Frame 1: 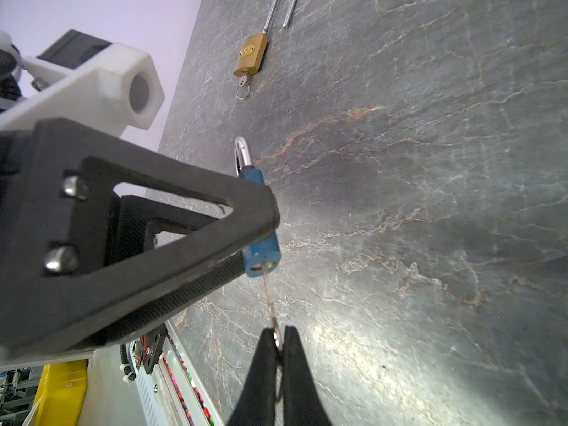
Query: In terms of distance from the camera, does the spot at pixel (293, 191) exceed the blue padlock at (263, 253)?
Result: Yes
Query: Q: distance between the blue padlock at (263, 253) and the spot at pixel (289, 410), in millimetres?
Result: 46 mm
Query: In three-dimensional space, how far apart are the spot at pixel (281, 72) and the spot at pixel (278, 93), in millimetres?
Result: 27 mm
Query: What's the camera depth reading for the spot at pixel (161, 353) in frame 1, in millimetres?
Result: 372 mm
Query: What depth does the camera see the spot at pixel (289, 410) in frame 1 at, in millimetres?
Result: 61 mm
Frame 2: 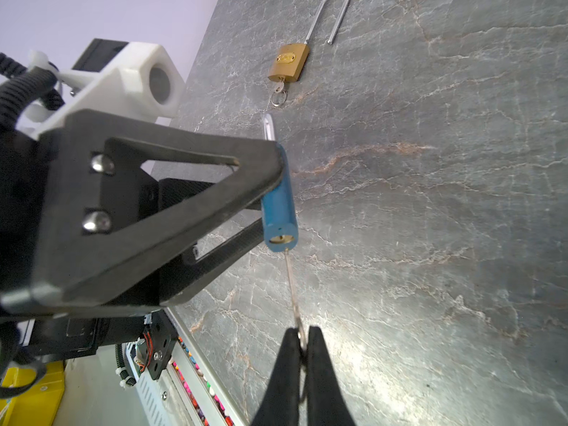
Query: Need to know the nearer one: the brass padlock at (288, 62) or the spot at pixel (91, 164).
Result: The spot at pixel (91, 164)
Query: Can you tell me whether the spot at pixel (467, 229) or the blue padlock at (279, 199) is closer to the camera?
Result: The blue padlock at (279, 199)
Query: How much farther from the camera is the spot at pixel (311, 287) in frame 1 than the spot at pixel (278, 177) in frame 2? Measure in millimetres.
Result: 105 mm
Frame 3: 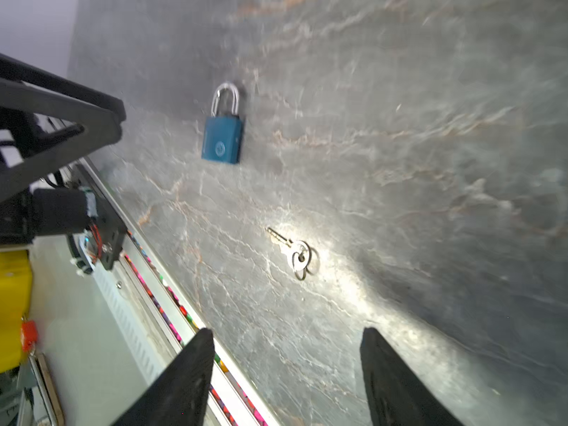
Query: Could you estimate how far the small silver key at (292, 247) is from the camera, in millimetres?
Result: 175 mm
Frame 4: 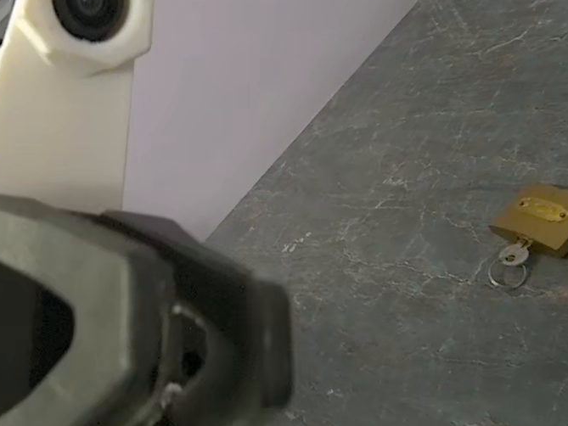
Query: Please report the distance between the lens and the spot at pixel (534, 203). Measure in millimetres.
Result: 486 mm
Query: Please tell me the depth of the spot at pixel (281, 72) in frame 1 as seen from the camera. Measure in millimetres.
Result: 287 mm
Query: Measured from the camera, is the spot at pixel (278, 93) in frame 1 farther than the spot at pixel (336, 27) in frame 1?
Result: Yes
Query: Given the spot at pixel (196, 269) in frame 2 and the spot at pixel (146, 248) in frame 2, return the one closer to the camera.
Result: The spot at pixel (146, 248) in frame 2
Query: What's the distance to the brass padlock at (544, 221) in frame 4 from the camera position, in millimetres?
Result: 472 mm
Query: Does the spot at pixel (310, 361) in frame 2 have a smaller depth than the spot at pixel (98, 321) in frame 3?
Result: Yes
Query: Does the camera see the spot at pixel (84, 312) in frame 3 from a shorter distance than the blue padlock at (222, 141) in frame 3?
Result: No
